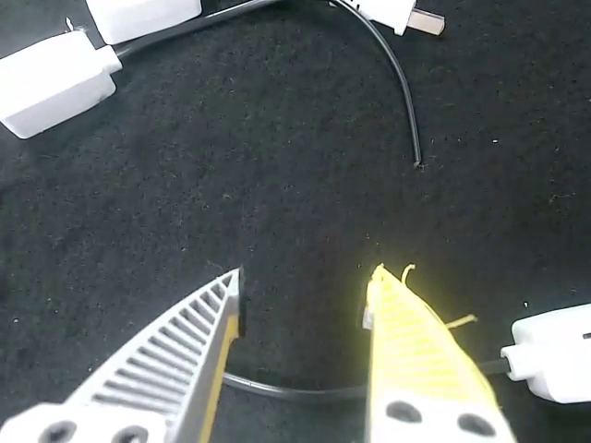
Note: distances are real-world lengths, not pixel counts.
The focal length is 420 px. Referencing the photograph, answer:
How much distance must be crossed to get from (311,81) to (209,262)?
3.71 inches

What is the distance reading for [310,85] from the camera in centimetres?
19.3

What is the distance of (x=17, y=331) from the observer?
16.9cm

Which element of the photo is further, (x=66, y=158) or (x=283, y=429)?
(x=66, y=158)

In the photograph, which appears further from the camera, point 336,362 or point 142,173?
point 142,173

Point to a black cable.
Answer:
[287, 392]

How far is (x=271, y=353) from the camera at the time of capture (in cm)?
16.2

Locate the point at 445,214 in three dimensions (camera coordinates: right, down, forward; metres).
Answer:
(0.066, 0.000, 0.174)

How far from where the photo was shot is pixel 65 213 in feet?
0.597

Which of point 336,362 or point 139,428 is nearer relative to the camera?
point 139,428

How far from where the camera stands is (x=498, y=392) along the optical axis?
154mm

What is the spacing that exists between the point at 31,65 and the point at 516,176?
20.9cm

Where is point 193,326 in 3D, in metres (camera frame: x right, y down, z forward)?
(-0.021, 0.025, 0.096)

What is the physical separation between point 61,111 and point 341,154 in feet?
0.406

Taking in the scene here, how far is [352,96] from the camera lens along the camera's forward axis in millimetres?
191

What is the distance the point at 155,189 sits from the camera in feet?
0.600

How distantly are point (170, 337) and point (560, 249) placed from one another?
15.4cm

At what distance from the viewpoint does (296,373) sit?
0.160 m
